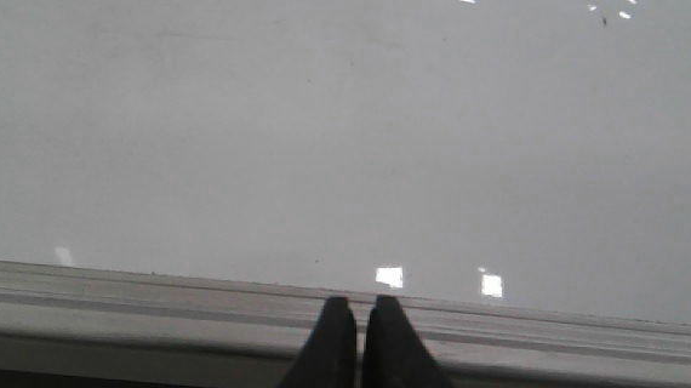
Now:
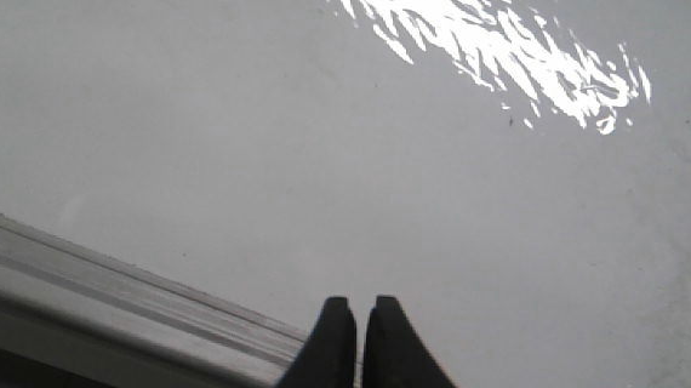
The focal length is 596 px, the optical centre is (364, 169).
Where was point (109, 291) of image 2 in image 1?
[261, 312]
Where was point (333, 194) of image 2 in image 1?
[437, 159]
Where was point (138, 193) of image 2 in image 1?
[258, 217]
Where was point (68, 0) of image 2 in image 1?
[144, 68]
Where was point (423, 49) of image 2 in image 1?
out of view
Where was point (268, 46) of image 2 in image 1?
[327, 41]
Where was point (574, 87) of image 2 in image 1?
out of view
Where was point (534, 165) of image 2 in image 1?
[646, 57]
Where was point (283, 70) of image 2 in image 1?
[348, 59]
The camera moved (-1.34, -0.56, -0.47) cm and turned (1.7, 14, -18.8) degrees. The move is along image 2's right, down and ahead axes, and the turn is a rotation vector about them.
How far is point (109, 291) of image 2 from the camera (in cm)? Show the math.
Match in image 1: (261, 312)
Lens distortion: small
With the camera's turn undone = (261, 312) rotated by (-1.7, -14, 18.8) degrees = (53, 274)
Shift in x = 53 - 109 = -56 px
Pixels from centre = 53 - 364 = -311 px
Depth = (focal length * move right - pixels from centre * move ahead) / shift = (596 * (-1.34) - (-311) * (-0.47)) / (-56) = (-798.64 - 146.17) / (-56) = -944.81 / (-56) = 16.9 cm
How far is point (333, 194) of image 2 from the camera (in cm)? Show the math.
Match in image 1: (437, 159)
Lens distortion: small
With the camera's turn undone = (437, 159) rotated by (-1.7, -14, 18.8) degrees = (290, 177)
Shift in x = 290 - 333 = -43 px
Pixels from centre = 290 - 364 = -74 px
Depth = (focal length * move right - pixels from centre * move ahead) / shift = (596 * (-1.34) - (-74) * (-0.47)) / (-43) = (-798.64 - 34.78) / (-43) = -833.42 / (-43) = 19.4 cm
